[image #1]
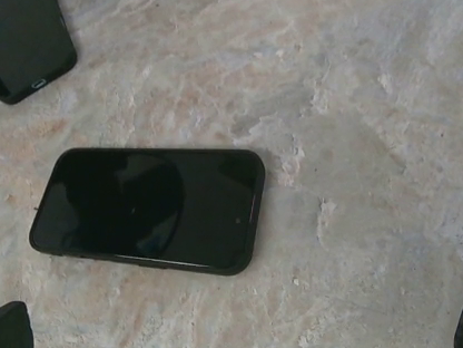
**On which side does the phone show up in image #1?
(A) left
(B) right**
(A)

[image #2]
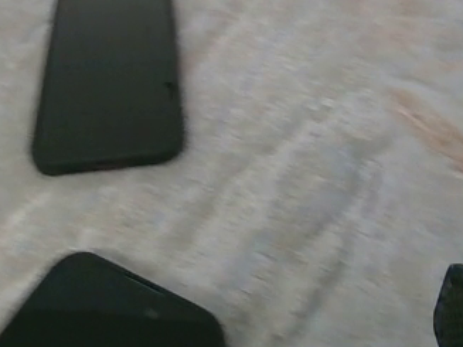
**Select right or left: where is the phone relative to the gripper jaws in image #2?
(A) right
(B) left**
(B)

